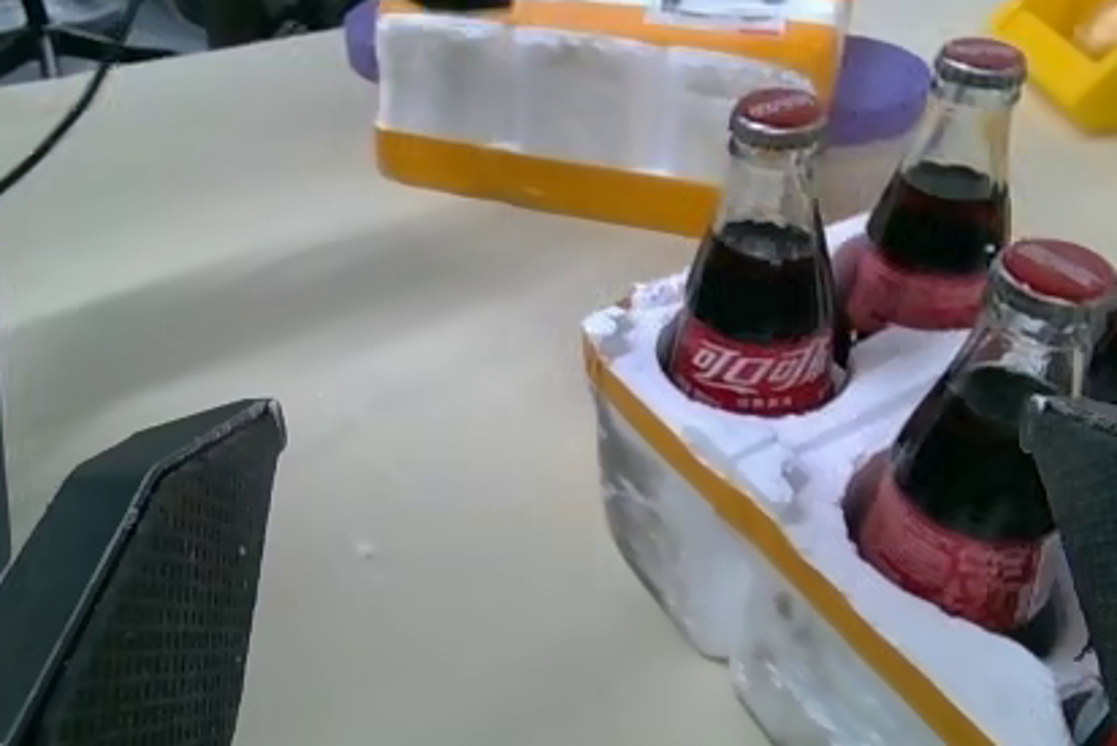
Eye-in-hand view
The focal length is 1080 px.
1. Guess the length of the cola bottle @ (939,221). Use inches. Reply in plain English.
In real life, the cola bottle @ (939,221) is about 3.7 in long.
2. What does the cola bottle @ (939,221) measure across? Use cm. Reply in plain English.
The cola bottle @ (939,221) measures 3.9 cm across.
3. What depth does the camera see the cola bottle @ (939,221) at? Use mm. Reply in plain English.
Measured from the camera, the cola bottle @ (939,221) is 357 mm away.
